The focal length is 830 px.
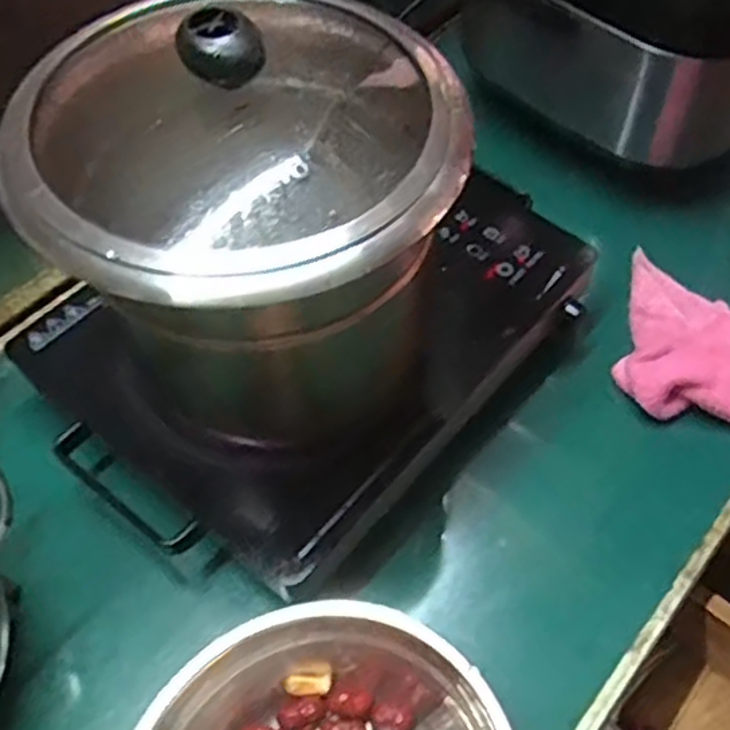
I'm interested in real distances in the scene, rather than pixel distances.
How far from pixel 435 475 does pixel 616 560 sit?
162 millimetres

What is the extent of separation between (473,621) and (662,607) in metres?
0.15

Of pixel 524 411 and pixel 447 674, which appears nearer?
pixel 447 674

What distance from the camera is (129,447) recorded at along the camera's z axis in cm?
68.3

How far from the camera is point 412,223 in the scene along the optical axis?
1.454 feet

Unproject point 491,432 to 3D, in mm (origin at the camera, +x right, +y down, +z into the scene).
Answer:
(105, 56, 666)

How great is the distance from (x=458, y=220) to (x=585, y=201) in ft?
0.81

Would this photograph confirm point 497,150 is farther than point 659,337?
Yes

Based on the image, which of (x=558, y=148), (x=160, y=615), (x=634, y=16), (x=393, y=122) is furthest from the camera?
(x=558, y=148)

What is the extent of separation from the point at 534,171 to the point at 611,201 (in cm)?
10.3

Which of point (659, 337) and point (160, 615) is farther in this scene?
point (659, 337)

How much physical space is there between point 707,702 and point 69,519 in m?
0.57

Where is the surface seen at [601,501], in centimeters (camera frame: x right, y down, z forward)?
(19.7, 11.3, 66.6)

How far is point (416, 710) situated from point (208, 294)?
31.3 centimetres

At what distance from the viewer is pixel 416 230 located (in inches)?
17.52

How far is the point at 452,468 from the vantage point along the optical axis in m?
0.66

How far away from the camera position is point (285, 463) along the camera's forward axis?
615 mm

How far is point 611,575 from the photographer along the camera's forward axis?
642mm

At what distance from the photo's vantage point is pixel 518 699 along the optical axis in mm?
577

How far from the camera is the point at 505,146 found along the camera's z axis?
37.19 inches

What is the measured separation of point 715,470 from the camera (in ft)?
2.23

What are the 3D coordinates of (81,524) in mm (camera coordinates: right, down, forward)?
(-216, 123, 668)

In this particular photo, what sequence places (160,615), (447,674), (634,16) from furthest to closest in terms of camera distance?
(634,16) > (160,615) > (447,674)
